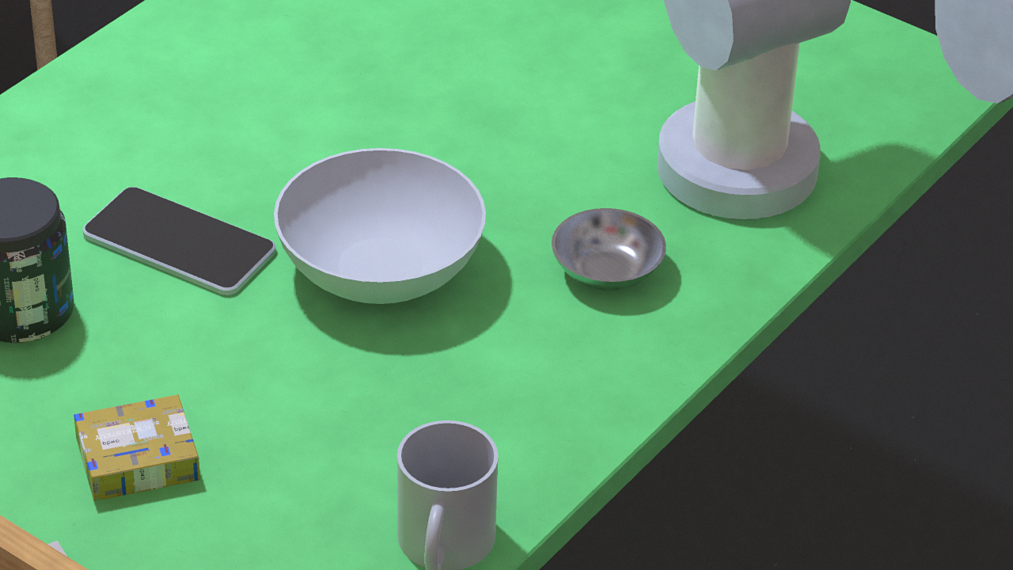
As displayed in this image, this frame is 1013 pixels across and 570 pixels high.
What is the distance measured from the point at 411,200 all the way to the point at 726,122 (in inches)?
10.93

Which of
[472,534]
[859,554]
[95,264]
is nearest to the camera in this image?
[472,534]

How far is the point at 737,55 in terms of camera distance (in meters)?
2.203

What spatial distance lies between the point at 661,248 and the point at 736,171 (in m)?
0.118

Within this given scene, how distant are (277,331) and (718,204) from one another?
40.4cm

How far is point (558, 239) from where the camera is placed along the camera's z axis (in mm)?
2254

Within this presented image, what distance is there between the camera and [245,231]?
2277 millimetres

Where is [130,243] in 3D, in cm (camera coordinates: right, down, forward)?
(-31.9, -3.5, 226.1)

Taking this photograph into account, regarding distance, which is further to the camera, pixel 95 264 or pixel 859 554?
pixel 859 554

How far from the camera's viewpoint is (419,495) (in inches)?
76.82

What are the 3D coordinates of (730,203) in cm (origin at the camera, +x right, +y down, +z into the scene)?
(19.4, -7.0, 230.4)

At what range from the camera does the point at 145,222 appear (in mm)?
2283

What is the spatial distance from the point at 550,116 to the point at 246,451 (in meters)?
0.504

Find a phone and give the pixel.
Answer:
(180, 241)

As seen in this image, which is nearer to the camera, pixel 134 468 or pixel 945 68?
pixel 134 468

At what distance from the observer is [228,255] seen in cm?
225.3

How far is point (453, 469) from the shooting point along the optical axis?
2.025 metres

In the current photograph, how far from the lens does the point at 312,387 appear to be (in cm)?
214.4

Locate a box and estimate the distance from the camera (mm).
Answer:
(136, 447), 2049 mm
